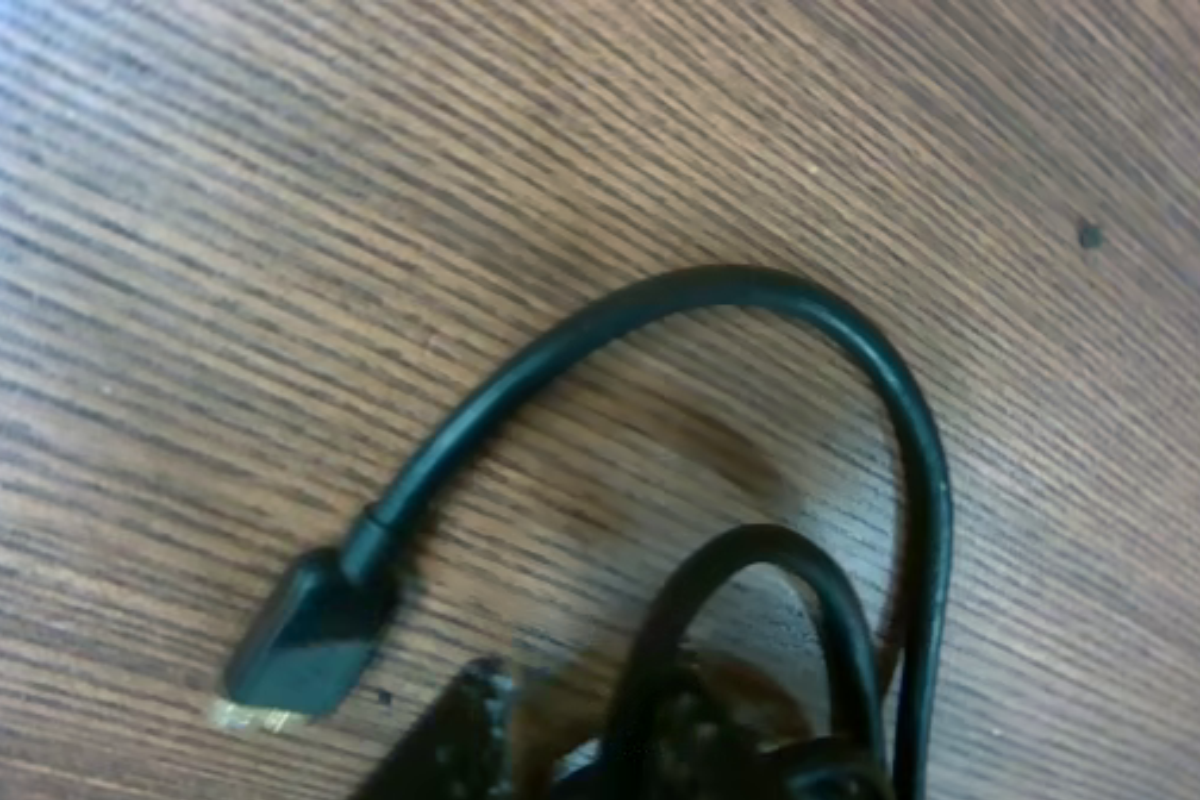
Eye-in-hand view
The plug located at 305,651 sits 10.1 cm from the camera.
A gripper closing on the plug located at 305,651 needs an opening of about 1.6 cm.
